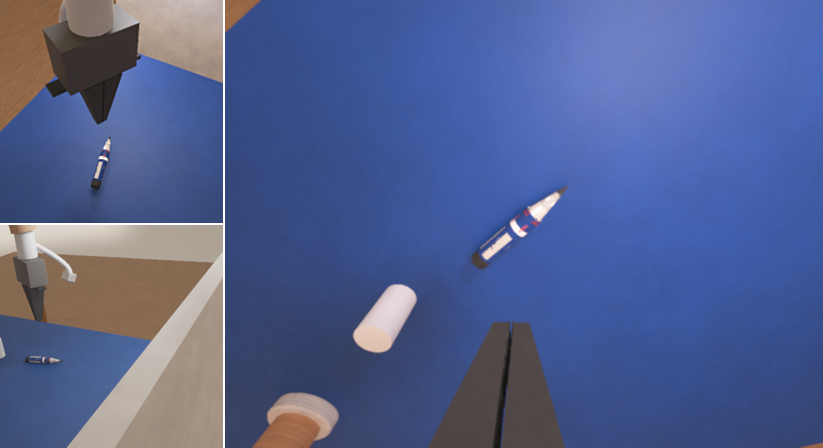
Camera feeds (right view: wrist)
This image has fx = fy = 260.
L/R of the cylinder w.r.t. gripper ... left
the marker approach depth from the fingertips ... 12 centimetres
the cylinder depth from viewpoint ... 25 centimetres
